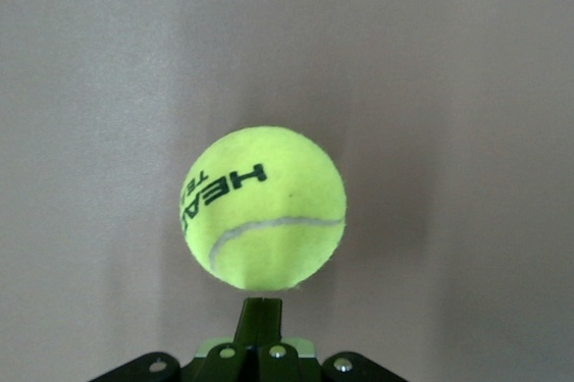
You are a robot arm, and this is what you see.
The span of the ball from edge to edge is 0.063 m.
Relative to the camera, the ball sits at a depth of 0.136 m.
